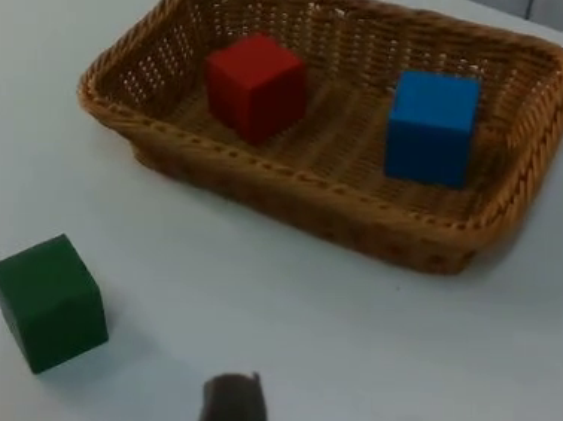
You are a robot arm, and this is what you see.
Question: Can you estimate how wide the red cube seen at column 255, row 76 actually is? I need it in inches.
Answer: About 2.9 in across.

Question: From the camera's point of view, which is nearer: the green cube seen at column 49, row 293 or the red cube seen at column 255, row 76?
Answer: The green cube is nearer.

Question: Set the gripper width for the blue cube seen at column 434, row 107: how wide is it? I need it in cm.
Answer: The blue cube seen at column 434, row 107: about 4.9 cm.

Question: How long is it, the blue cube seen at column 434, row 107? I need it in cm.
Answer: 6.9 cm.

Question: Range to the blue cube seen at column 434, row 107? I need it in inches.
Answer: Estimated at 22.2 in.

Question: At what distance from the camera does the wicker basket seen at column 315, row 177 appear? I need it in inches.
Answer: That's 20.7 in.

